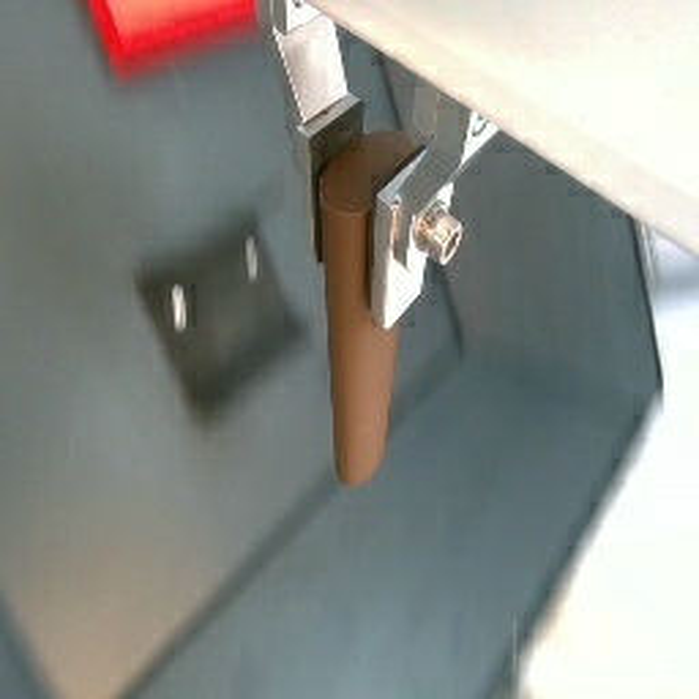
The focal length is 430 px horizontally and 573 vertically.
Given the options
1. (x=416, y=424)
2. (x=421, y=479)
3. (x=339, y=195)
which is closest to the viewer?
(x=339, y=195)

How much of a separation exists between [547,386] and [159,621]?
0.47 meters

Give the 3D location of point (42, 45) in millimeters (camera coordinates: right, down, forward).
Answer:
(-229, -174, 323)

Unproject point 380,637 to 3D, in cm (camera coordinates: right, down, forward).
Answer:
(3.6, 19.8, 38.7)

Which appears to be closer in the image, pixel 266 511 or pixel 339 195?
pixel 339 195

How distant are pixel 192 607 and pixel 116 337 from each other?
192mm

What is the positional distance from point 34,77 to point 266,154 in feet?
0.62

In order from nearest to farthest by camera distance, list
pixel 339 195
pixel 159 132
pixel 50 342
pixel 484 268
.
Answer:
pixel 339 195
pixel 50 342
pixel 159 132
pixel 484 268

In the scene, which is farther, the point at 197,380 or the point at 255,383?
the point at 255,383

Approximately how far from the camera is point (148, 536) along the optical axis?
362 mm

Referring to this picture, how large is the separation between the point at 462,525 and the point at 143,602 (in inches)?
12.09

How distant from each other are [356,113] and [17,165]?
30.7 cm

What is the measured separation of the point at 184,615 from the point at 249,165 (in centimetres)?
31.9

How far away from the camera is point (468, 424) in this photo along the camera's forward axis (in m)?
0.50

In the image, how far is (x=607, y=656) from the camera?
0.45m

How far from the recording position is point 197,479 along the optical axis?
38.5cm

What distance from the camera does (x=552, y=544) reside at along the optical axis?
1.444 feet

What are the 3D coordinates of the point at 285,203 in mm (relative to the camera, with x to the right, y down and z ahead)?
(-57, -111, 432)

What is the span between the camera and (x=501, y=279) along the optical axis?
52.5 cm

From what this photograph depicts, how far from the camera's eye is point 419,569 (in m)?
0.42

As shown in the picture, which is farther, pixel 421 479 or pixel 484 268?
pixel 484 268

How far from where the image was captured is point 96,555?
1.120ft

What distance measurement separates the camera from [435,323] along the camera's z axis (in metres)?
0.54
